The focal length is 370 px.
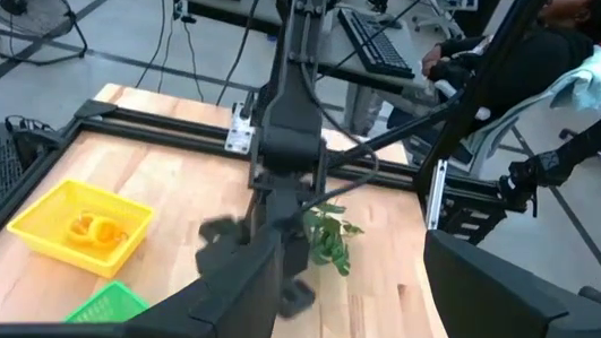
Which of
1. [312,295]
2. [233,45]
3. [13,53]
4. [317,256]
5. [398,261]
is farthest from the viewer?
[233,45]

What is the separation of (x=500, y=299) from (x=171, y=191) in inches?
26.84

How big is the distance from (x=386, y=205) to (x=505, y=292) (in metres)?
0.746

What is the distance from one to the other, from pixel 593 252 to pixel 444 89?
1.806 meters

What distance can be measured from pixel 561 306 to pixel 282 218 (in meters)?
0.298

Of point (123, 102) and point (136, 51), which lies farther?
point (136, 51)

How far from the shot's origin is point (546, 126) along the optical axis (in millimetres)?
3669

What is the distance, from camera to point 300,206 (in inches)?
15.06

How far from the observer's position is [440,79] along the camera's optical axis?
5.368 feet

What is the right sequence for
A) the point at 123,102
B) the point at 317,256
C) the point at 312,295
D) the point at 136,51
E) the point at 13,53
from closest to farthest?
the point at 312,295
the point at 317,256
the point at 123,102
the point at 13,53
the point at 136,51

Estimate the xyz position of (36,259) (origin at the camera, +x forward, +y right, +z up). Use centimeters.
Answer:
(53.2, -37.9, -13.0)

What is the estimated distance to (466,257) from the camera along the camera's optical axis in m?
0.082

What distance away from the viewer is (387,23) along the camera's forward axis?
1410mm

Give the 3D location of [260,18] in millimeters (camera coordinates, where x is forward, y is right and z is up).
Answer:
(1106, -117, 448)

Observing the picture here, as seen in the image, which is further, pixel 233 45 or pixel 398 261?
pixel 233 45

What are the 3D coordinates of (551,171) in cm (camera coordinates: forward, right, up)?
(78.3, 55.6, -0.5)

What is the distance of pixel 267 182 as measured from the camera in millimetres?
394

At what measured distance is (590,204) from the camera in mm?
2798

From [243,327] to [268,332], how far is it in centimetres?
2.2

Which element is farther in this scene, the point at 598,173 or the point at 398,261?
the point at 598,173

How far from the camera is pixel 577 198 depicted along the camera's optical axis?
2.812 metres

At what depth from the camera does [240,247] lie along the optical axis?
439 mm

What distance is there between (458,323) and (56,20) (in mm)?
2822
